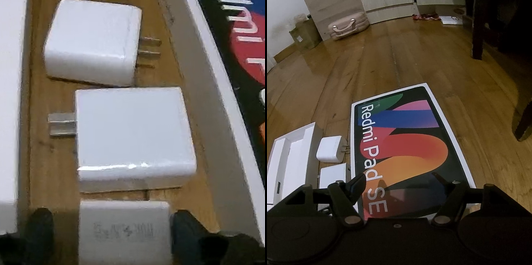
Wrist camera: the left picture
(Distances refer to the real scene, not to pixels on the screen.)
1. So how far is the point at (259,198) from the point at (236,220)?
About 0.8 in.
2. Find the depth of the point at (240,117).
About 6.9 in.
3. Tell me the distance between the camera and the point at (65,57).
About 7.9 in.
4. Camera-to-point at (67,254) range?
About 6.7 in.
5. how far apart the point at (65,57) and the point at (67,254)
About 4.3 in.
